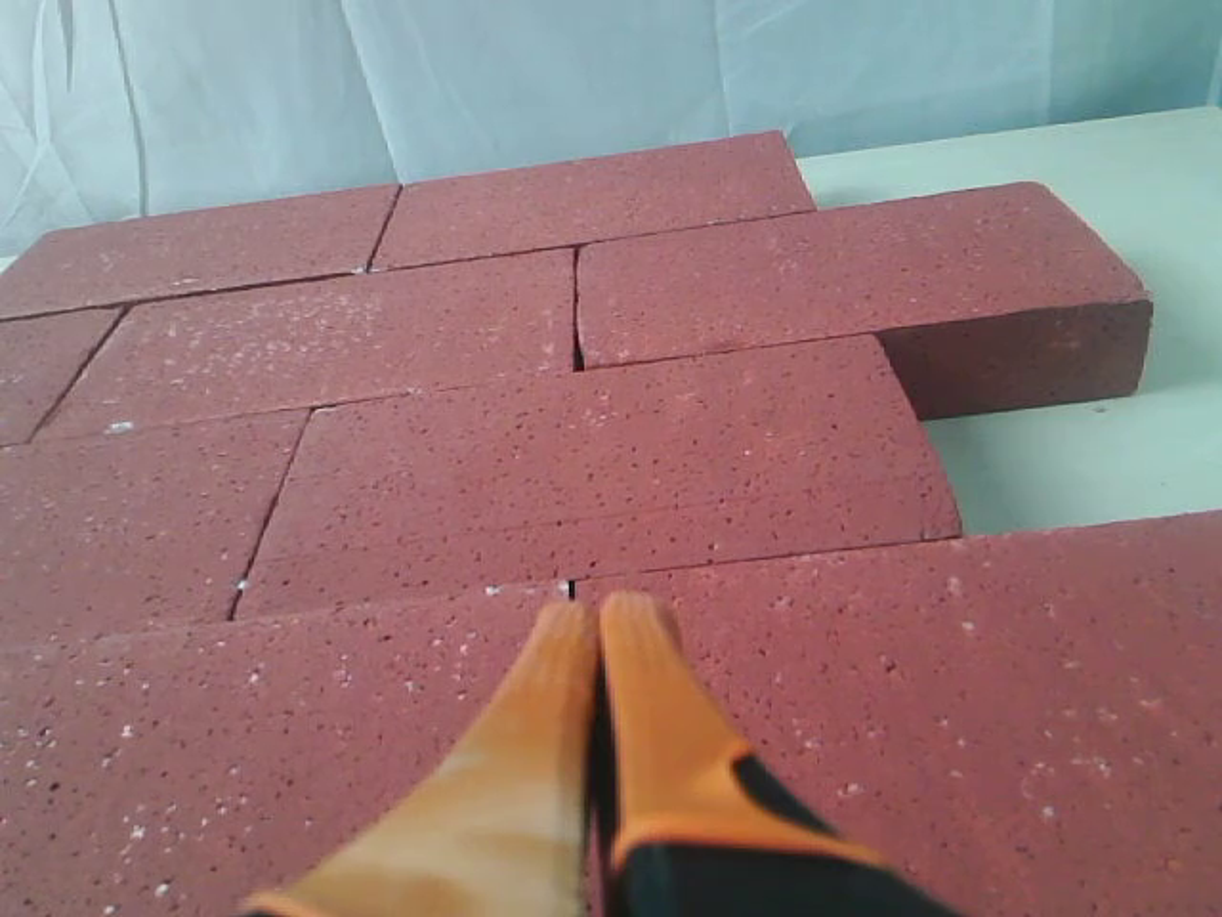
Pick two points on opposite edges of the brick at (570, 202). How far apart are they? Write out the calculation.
Actual size ≈ 23.3 cm
Endpoints: (389, 228), (797, 170)
Size in the image = √((797 − 389)² + (228 − 170)²) = 412 px
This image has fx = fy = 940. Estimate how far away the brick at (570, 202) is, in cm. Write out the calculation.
Distance = focal length × actual size / size in the image = 940 × 23.3 / 412 = 53.2 cm
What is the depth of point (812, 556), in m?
0.29
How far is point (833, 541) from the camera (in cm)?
29.9
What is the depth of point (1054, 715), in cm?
24.1
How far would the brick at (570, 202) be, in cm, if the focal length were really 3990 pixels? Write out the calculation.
Distance = focal length × actual size / size in the image = 3990 × 23.3 / 412 = 225.6 cm
